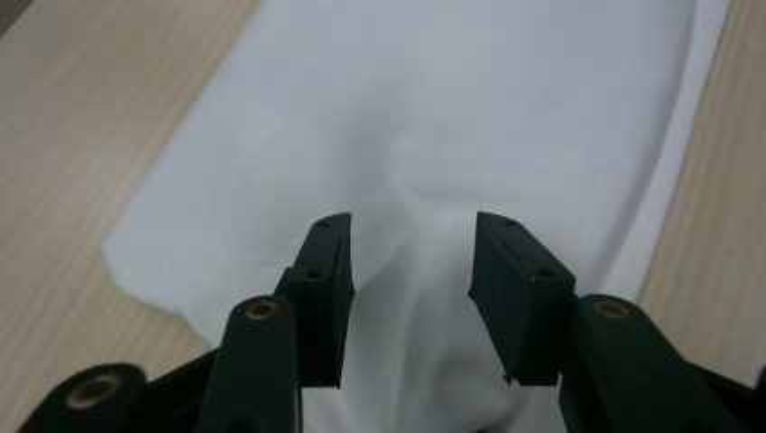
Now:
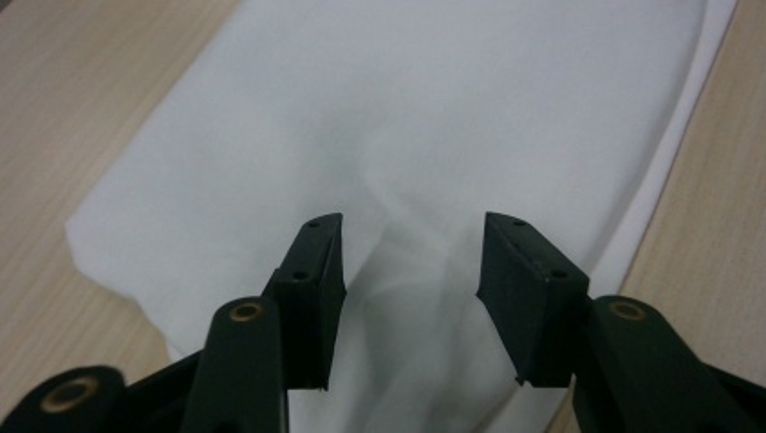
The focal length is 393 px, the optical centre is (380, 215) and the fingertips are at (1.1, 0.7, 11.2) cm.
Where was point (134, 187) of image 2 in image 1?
[170, 204]
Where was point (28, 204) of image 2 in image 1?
[58, 225]
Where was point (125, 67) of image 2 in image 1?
[142, 84]
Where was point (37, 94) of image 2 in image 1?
[53, 116]
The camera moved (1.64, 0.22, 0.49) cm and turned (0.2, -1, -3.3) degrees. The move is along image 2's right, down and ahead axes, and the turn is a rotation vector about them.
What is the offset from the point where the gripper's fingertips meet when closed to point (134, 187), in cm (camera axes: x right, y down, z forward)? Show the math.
Same point in image 1: (170, 204)
Lens distortion: small
Without the rotation = (170, 204) rotated by (-0.2, 1, 3.3) degrees = (180, 194)
Parallax in x = 180 − 134 = 46 px
Pixels from centre = 180 − 380 = -200 px
Depth = (focal length × move right − pixels from centre × move ahead) / parallax = (393 × 1.64 − (-200) × 0.49) / 46 = (644.52 − (-98)) / 46 = 742.52 / 46 = 16.1 cm
Right of the camera ≈ -10.2 cm
Down from the camera ≈ -1.2 cm
Offset = (right, down, depth) − fingertips = (-10.2, -1.2, 16.1) − (1.1, 0.7, 11.2) = (-11.3, -1.9, 4.9) cm
Is that point where the fingertips would close? no
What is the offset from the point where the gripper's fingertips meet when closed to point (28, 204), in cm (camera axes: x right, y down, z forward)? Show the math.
Same point in image 1: (58, 225)
Lens distortion: small
Without the rotation = (58, 225) rotated by (-0.2, 1, 3.3) degrees = (69, 208)
Parallax in x = 69 − 28 = 41 px
Pixels from centre = 69 − 380 = -311 px
Depth = (focal length × move right − pixels from centre × move ahead) / parallax = (393 × 1.64 − (-311) × 0.49) / 41 = (644.52 − (-152.39)) / 41 = 796.91 / 41 = 19.4 cm
Right of the camera ≈ -17.7 cm
Down from the camera ≈ -0.6 cm
Offset = (right, down, depth) − fingertips = (-17.7, -0.6, 19.4) − (1.1, 0.7, 11.2) = (-18.8, -1.3, 8.2) cm
Is that point where the fingertips would close? no
